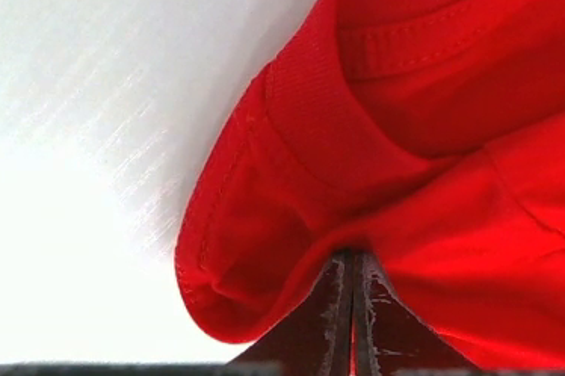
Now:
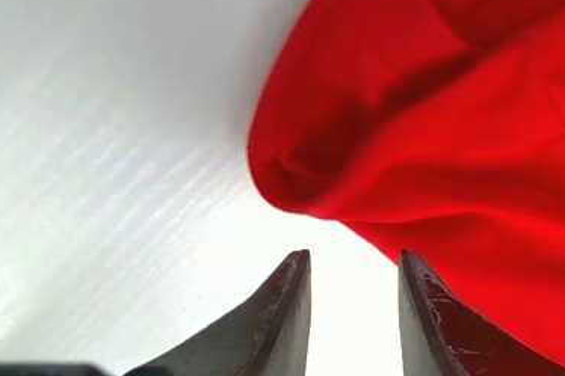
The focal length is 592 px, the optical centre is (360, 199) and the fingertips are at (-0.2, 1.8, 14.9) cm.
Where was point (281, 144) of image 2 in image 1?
[211, 268]
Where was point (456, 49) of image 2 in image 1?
[408, 168]
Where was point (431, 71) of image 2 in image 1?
[380, 190]
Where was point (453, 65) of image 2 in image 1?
[408, 184]
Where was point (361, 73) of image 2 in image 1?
[295, 194]
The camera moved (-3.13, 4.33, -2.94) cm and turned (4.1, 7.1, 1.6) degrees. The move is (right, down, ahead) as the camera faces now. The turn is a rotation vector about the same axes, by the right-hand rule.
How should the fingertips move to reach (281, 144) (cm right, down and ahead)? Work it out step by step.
Match in image 1: (211, 268)
Lens distortion: small
With the camera's turn undone = (211, 268) rotated by (-4.1, -7.1, -1.6) degrees = (131, 321)
Parallax in y = 321 − 144 = 177 px
Pixels from centre = 321 − 199 = 122 px
Depth = (focal length × move down − pixels from centre × move ahead) / parallax = (592 × 4.33 − 122 × (-2.94)) / 177 = (2563.36 − (-358.68)) / 177 = 2922.04 / 177 = 16.5 cm
Right of the camera = (x − centre x) × depth / focal length = (281 − 360) × 16.5 / 592 = -2.2 cm
Down from the camera = (y − centre y) × depth / focal length = (144 − 199) × 16.5 / 592 = -1.5 cm
From the fingertips = (right, down, depth) − fingertips = (-2.2, -1.5, 16.5) − (-0.2, 1.8, 14.9) = (-2.0, -3.3, 1.6) cm
Between the fingers? no
